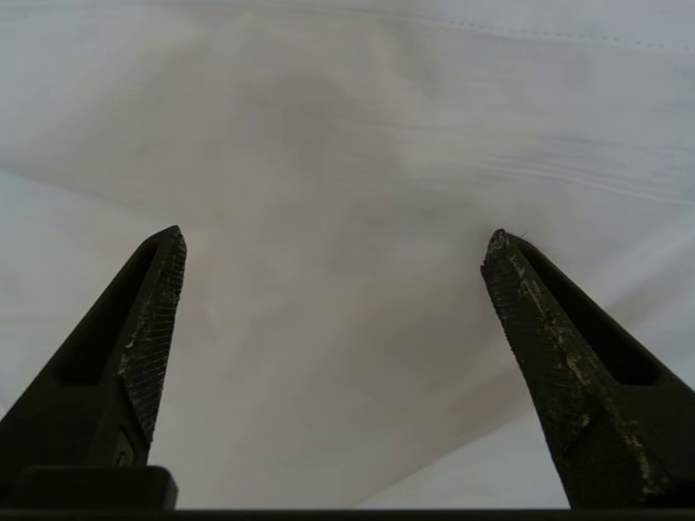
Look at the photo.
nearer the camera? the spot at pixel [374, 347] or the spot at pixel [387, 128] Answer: The spot at pixel [387, 128]
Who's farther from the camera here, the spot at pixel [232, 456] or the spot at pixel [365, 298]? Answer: The spot at pixel [232, 456]
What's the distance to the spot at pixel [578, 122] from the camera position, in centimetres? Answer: Approximately 16.3 centimetres
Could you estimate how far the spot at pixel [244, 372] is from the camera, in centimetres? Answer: Approximately 22.8 centimetres
